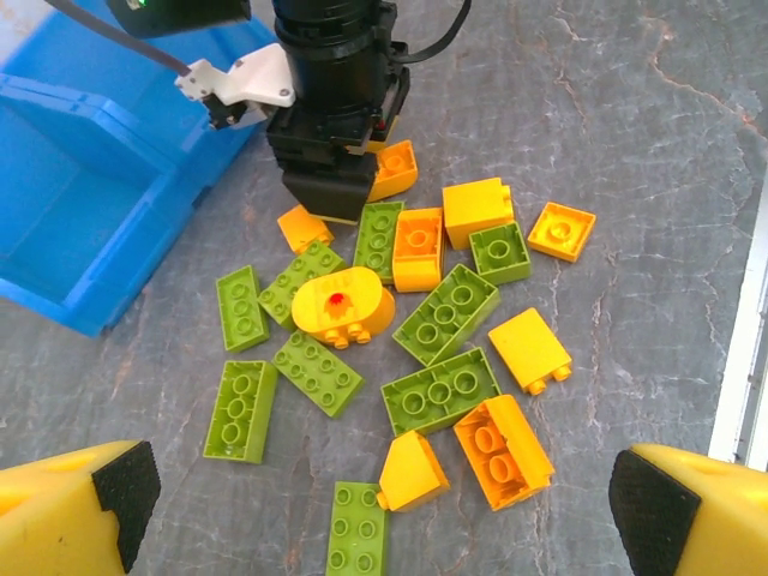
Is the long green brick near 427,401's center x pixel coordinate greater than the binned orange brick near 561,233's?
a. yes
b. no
b. no
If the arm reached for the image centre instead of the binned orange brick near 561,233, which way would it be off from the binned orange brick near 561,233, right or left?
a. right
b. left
b. left
